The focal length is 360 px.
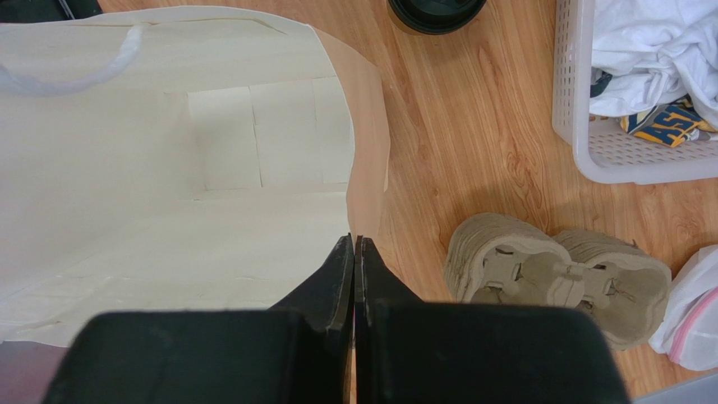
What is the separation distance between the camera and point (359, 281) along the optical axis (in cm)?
9.4

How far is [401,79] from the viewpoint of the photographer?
0.399 meters

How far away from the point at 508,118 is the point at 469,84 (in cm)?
6.2

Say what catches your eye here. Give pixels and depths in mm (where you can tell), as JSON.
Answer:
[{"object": "paper bag", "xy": [169, 210]}, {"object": "takeout coffee", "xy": [437, 9]}, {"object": "bench", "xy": [472, 127], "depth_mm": 417}]

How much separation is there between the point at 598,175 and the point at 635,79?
0.131 metres

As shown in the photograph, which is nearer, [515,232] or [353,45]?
[515,232]

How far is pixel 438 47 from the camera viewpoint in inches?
15.45

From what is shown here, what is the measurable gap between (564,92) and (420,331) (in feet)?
1.350

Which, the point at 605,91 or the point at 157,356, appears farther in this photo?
the point at 605,91

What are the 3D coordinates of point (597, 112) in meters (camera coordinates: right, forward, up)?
(0.261, 0.386, 0.095)

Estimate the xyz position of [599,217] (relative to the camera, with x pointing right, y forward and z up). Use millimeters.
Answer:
(312, 455, -21)

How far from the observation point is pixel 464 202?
44.0 cm

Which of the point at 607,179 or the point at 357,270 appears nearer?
the point at 357,270

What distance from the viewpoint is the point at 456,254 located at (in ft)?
1.258

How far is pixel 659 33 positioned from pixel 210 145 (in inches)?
17.49

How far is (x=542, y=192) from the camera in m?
0.442

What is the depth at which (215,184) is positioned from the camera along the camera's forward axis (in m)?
0.399

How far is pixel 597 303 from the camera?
0.410 metres
